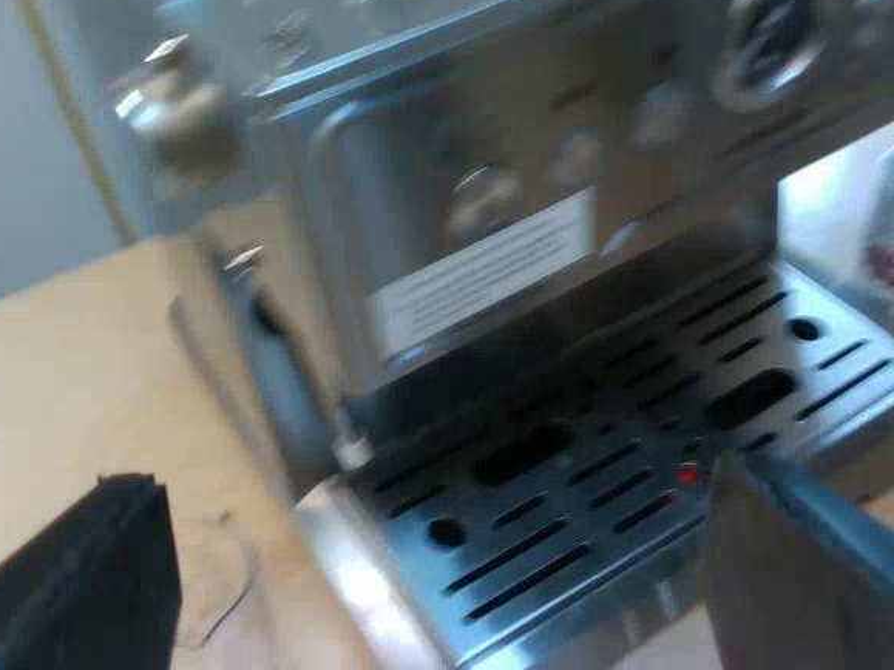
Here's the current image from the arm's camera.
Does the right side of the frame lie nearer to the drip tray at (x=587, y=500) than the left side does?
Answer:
Yes.
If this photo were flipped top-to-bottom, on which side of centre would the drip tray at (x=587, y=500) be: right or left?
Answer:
Right.
